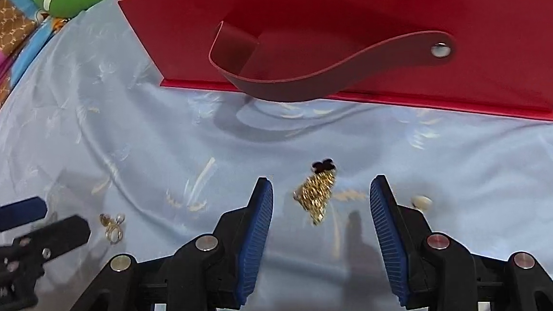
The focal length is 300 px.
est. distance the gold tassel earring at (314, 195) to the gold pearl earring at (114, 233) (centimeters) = 14.5
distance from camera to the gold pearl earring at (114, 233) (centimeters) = 15.7
